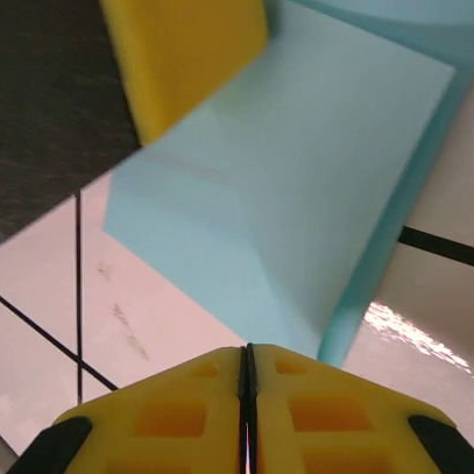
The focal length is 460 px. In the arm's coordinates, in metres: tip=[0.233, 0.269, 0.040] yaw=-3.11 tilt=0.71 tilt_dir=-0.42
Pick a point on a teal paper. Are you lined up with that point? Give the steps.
Teal paper: pixel (255, 206)
Going straight down, the gripper lands at: (323, 315)
Error right in the image: about -0.020 m
Error up in the image: about 0.026 m
Image right, in the arm's axes = (cos(yaw), sin(yaw)) = (cos(-3.11), sin(-3.11)) = (-1.000, -0.032)
Image up, in the arm's axes = (-sin(yaw), cos(yaw)) = (0.032, -1.000)
Move = error right * image right + error up * image up = -0.020 * (-1.000, -0.032) + 0.026 * (0.032, -1.000) = (0.021, -0.025) m
Goal = tip + move = (0.233, 0.269) + (0.021, -0.025) = (0.254, 0.244) m
Distance to move = sqrt(0.021^2 + (-0.025)^2) = 0.033 m
Lined up (within 0.02 m)? 0.033 >= 0.02, so no
